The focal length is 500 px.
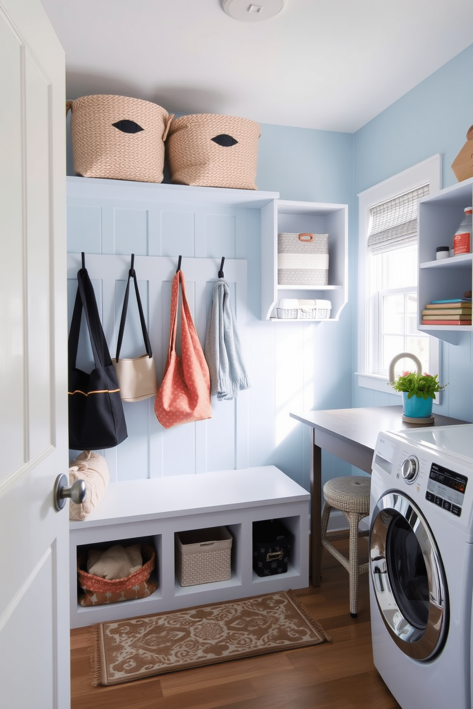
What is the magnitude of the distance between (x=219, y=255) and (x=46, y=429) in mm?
1961

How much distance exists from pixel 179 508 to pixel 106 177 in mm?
1581

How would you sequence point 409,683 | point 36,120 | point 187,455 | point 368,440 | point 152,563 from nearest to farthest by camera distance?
point 36,120 < point 409,683 < point 368,440 < point 152,563 < point 187,455

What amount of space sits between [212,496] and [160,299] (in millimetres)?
1063

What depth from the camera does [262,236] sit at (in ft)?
9.48

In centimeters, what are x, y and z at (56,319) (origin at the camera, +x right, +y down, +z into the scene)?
(-39, -8, 111)

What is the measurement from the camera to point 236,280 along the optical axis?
2.86 metres

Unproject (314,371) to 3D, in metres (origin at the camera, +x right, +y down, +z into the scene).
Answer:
(0.48, 0.10, 3.07)

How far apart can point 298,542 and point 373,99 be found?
230cm

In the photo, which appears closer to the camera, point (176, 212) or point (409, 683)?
point (409, 683)

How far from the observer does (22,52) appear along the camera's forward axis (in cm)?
90

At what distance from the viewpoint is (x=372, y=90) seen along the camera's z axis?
2.52 meters

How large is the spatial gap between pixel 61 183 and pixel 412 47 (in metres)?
1.76

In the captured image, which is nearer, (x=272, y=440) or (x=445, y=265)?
(x=445, y=265)

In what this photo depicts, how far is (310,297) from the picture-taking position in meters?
3.02

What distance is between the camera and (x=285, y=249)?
274 centimetres

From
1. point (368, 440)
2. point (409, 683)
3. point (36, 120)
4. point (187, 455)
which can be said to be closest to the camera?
point (36, 120)

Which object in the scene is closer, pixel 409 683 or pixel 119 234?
pixel 409 683

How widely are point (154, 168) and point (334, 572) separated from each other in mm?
2236

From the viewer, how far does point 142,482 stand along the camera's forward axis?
2.67 meters

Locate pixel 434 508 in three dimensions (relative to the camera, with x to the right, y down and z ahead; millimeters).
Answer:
(553, 430, 1406)

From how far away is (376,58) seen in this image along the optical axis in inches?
87.3

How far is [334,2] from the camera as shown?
1.83 meters
